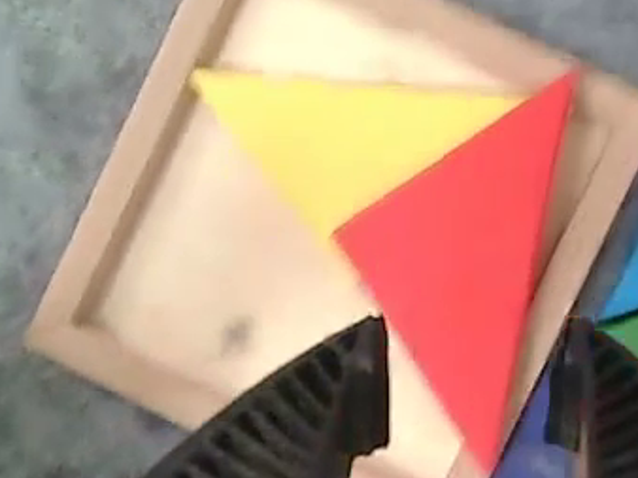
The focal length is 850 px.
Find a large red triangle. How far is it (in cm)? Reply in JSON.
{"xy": [446, 248], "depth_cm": 21.7}
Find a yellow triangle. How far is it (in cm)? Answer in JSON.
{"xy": [336, 144], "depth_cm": 22.4}
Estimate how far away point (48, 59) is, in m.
0.235
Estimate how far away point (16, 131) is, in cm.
23.6
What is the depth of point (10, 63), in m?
0.236
